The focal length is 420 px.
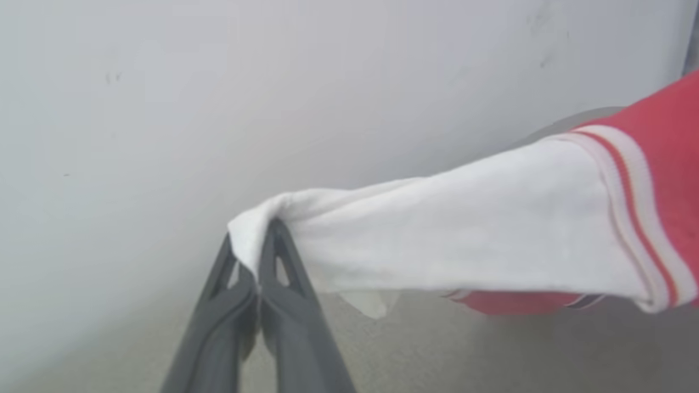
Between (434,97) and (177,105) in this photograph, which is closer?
(177,105)

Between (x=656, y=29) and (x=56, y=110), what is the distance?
120.9 centimetres

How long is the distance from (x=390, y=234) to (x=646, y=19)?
1118mm

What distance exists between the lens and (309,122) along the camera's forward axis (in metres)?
0.627

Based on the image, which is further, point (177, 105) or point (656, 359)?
point (177, 105)

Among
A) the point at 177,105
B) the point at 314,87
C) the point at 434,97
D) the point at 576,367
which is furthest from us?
the point at 434,97

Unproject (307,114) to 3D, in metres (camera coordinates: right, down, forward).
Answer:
(-0.064, -0.123, 0.620)

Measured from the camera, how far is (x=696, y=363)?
0.334 m

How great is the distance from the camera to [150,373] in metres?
0.387

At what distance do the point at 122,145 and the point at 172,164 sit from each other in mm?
69

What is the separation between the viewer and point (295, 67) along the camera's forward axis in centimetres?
58.3

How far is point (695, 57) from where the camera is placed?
3.652 feet

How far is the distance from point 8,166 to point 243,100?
0.301 metres

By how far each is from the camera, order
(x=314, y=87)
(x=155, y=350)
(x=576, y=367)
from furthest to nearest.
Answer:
1. (x=314, y=87)
2. (x=155, y=350)
3. (x=576, y=367)

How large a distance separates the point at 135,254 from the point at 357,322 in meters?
0.348

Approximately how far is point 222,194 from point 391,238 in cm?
48.8

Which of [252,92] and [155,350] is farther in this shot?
[252,92]

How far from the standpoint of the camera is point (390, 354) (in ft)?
1.204

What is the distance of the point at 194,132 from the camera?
53.7cm

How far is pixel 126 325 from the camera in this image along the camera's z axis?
582 millimetres

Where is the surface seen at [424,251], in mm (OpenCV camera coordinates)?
(25, 19, 149)

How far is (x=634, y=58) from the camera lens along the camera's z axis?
3.340 ft

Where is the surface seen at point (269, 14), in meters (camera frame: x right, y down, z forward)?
(-0.104, -0.239, 0.537)
